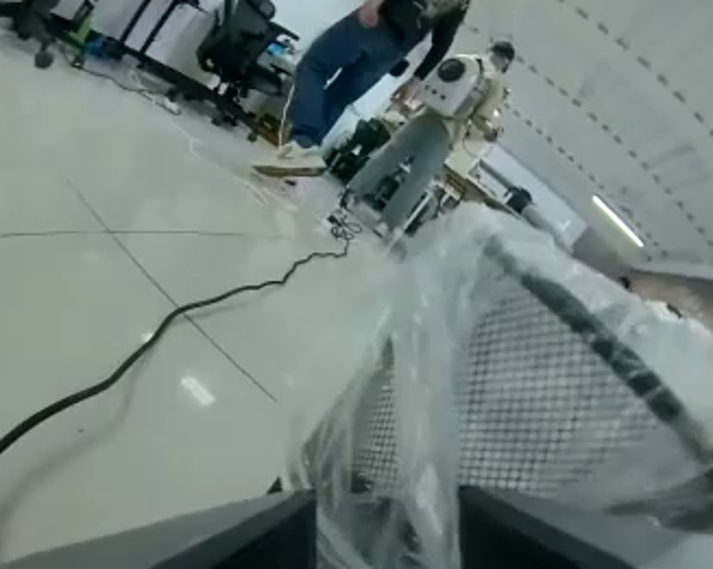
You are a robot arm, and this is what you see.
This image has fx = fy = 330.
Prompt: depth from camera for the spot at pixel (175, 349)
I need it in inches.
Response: The depth is 13.5 in.

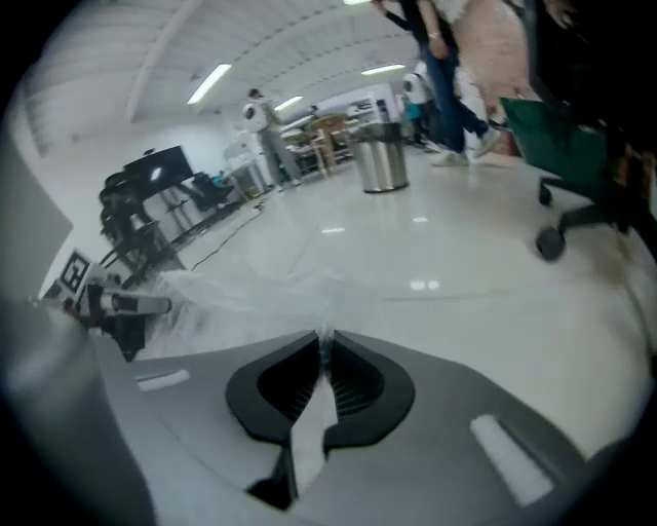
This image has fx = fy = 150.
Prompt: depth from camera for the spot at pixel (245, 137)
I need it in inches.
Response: The depth is 127.7 in.

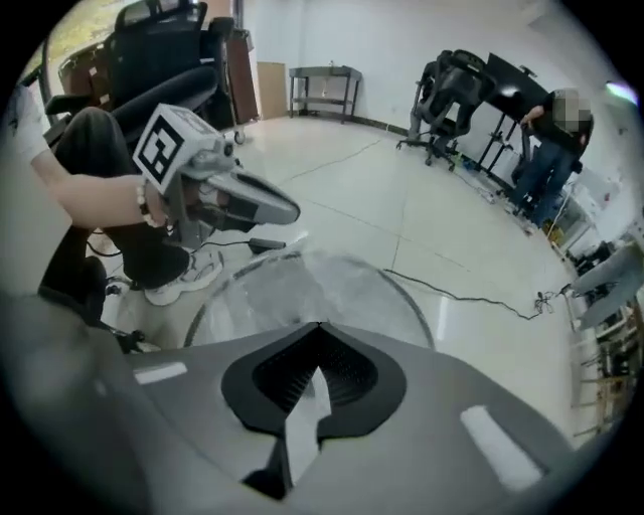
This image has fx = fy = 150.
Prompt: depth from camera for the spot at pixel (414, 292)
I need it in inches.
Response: The depth is 16.7 in.

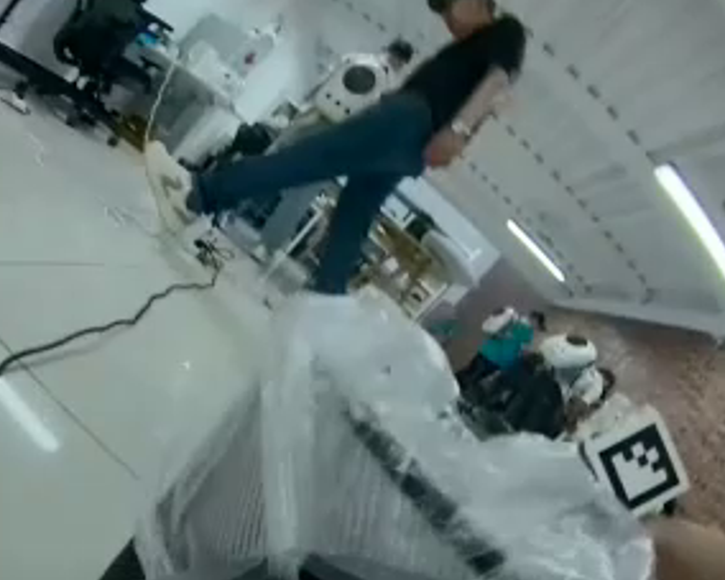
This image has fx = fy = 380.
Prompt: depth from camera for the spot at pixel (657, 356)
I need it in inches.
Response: The depth is 138.8 in.

